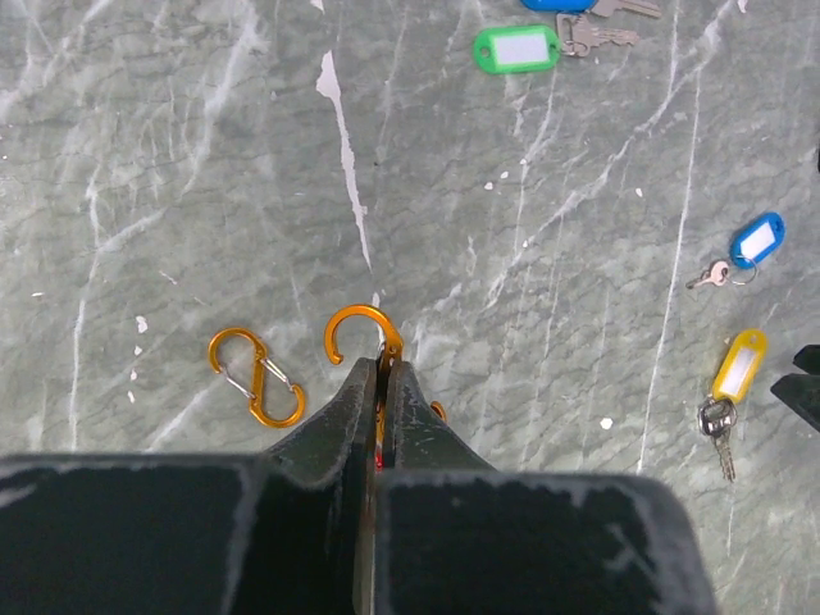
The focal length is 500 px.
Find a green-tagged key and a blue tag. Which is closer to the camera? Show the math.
Green-tagged key: at (516, 48), depth: about 25.5 cm
Blue tag: at (761, 237), depth: about 30.5 cm
Compare the depths: 25.5 < 30.5
Closer to the camera: green-tagged key
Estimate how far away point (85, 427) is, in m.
0.20
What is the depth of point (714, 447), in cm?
30.1
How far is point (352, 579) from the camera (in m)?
0.07
